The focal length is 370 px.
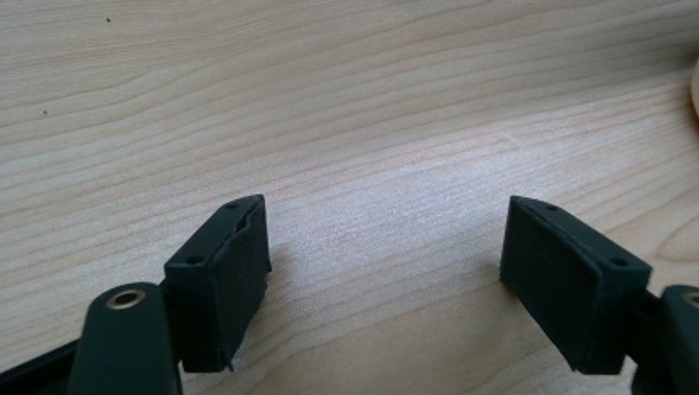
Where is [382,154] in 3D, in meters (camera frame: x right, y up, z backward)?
(0.011, 0.015, -0.127)

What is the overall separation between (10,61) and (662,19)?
0.922ft

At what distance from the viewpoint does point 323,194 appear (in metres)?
0.119

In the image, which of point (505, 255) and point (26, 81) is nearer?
point (505, 255)

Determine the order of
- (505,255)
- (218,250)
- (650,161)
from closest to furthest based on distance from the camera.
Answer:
1. (218,250)
2. (505,255)
3. (650,161)

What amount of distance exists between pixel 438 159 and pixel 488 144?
20 millimetres

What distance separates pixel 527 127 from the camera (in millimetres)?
133

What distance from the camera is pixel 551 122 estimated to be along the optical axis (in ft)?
0.439

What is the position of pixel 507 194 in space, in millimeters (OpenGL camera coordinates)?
(51, 1, -119)

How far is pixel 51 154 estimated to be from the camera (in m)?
0.127

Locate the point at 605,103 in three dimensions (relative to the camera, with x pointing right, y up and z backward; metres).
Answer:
(0.097, 0.036, -0.138)

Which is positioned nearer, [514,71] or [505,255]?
[505,255]

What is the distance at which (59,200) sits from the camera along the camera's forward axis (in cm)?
11.8

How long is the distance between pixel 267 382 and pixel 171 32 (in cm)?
14.8

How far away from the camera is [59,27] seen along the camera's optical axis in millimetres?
161

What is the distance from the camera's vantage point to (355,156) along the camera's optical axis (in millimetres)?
126

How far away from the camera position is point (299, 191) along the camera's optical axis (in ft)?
0.392

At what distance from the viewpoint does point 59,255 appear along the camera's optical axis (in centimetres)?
10.8

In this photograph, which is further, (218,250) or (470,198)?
(470,198)

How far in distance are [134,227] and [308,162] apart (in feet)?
0.190

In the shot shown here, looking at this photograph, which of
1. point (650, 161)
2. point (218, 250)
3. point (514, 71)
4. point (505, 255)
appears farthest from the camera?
point (514, 71)

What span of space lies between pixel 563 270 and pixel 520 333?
0.035m

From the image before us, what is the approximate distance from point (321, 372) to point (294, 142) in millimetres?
75
